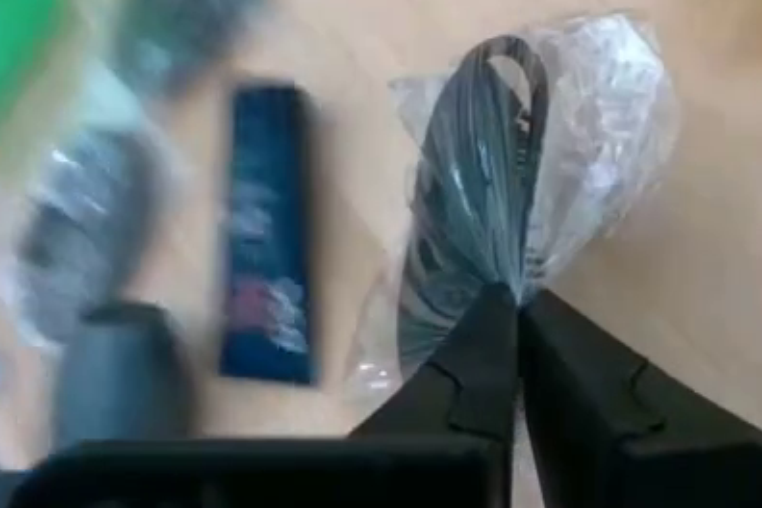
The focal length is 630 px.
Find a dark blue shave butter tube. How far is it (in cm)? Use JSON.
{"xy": [266, 337], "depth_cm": 20.6}
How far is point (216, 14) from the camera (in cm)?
26.2
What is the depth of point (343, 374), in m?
0.201
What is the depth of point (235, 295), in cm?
21.2
